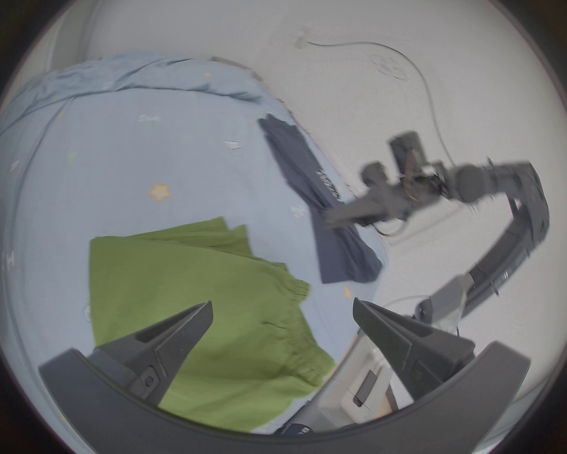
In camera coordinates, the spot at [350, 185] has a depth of 28.0 inches.
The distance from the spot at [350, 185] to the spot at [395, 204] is 23.0 inches.
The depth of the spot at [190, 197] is 9.4 inches.
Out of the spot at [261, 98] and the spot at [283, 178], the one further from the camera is the spot at [261, 98].
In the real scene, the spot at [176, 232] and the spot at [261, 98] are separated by 33.2 inches, point to point.
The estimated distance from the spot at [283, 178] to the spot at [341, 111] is 22.5 inches.
